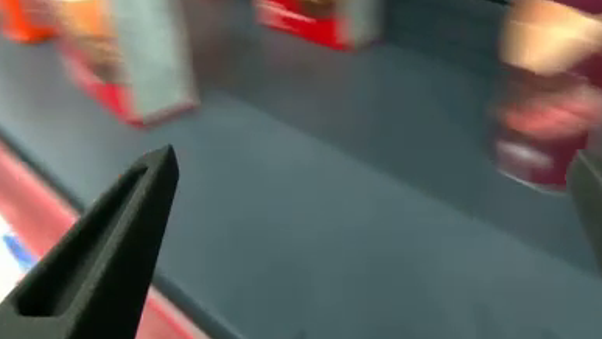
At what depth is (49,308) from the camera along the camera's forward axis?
83mm

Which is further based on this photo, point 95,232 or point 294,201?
point 294,201

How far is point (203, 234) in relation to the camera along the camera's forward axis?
0.840 ft

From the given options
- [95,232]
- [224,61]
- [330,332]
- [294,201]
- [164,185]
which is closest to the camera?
[95,232]

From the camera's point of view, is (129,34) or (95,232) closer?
(95,232)

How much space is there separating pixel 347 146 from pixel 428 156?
48mm

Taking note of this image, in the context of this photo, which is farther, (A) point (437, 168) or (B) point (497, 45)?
(B) point (497, 45)

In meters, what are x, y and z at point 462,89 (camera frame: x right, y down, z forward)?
(0.113, -0.056, 0.347)

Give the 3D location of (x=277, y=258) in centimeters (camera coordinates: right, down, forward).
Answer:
(-1.1, 4.2, 24.1)

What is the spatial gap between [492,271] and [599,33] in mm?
115

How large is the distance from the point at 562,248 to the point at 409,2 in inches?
8.86

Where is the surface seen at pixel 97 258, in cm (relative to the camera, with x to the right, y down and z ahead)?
(-3.5, 1.6, 9.1)

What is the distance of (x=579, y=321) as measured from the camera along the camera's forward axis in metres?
0.205

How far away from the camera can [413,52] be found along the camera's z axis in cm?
39.4

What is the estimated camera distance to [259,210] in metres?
0.266

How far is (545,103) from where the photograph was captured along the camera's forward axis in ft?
0.794

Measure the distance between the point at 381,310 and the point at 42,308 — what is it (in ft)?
0.521

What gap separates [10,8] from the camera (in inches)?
16.28

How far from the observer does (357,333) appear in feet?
0.685

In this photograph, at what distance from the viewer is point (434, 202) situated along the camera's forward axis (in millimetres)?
264

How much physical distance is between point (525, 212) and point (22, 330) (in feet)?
0.780

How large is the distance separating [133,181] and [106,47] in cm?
22.7

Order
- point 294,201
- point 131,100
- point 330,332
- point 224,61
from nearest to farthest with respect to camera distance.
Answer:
point 330,332 < point 294,201 < point 131,100 < point 224,61
